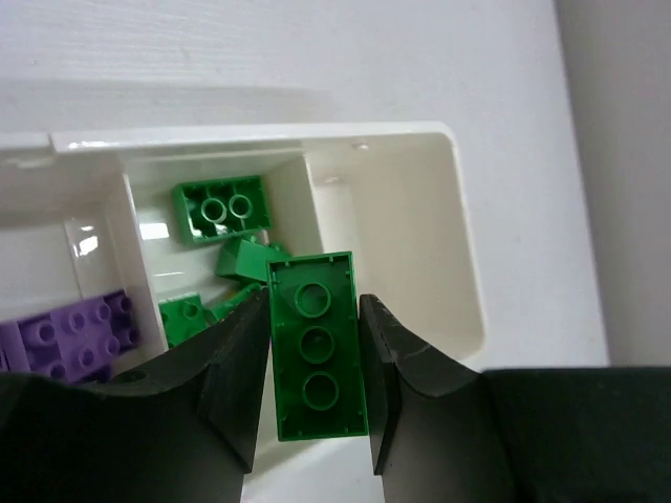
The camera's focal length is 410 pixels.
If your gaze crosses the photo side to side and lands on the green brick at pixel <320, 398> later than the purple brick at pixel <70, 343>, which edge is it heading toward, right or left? right
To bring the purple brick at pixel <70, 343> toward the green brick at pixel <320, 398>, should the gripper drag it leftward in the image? no
